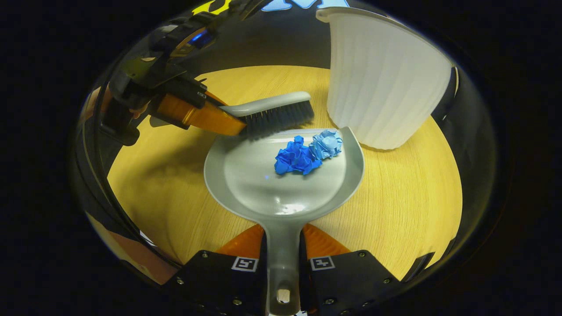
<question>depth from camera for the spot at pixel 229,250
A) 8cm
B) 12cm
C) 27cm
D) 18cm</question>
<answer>A)</answer>
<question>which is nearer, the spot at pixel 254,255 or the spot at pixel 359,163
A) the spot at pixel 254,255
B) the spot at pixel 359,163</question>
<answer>A)</answer>
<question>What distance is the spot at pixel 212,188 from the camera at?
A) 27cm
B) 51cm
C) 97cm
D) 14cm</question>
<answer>D)</answer>
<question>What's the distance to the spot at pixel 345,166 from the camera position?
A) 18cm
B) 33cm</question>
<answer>A)</answer>
